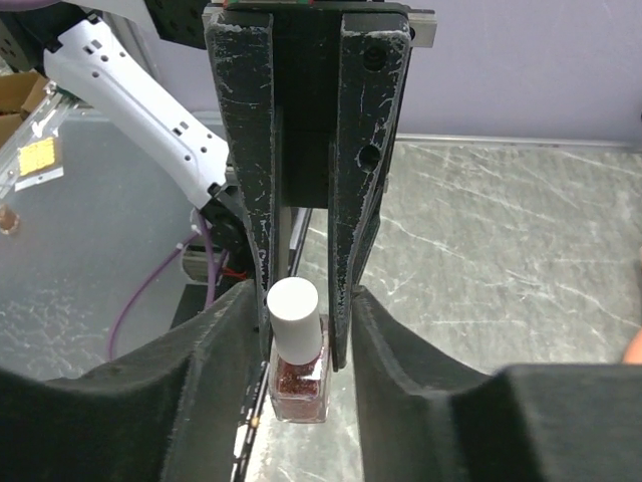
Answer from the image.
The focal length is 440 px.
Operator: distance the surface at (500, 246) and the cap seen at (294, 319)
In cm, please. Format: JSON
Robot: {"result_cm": 47.0}
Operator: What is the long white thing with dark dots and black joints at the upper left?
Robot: Part of a robot arm.
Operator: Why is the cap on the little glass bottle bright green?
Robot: It isn't green; the cap is white.
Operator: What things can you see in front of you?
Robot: A small bottle, black gripper jaws, a white robot arm, purple cables, a marbled surface and a cardboard box.
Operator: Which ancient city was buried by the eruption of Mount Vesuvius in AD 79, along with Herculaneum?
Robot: Pompeii was buried by that eruption.
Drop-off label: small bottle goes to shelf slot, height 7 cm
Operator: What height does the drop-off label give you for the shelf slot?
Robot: The label gives a height of 7 cm.
